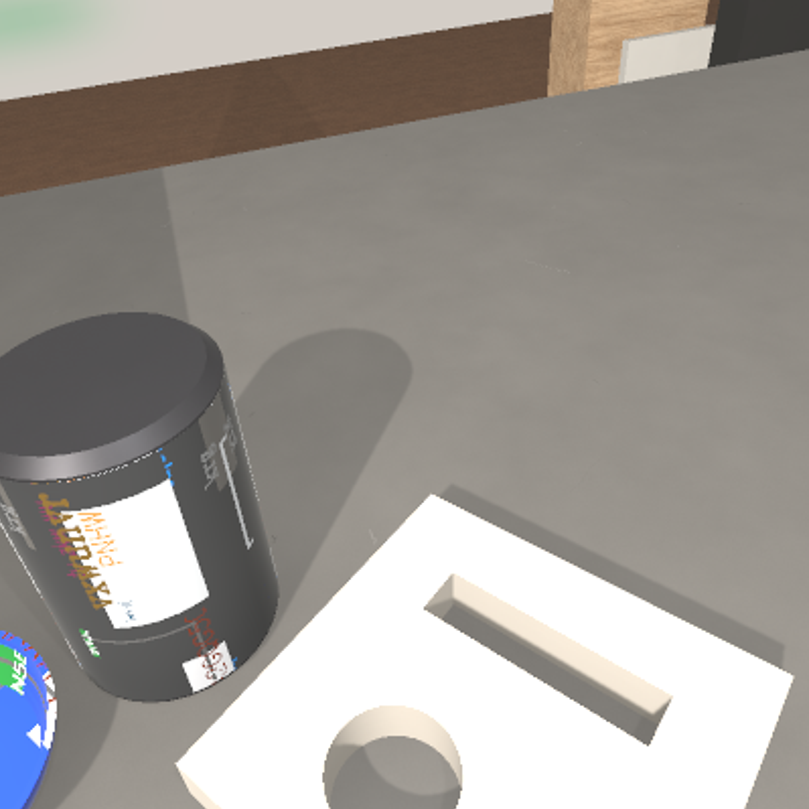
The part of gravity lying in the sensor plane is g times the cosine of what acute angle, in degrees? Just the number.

39

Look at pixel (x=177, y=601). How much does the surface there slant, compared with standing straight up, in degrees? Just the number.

0

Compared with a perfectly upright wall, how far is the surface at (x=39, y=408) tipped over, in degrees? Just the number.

90

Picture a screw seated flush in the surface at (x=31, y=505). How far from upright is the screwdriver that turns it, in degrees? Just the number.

90

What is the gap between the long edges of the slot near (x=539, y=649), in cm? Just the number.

1.8

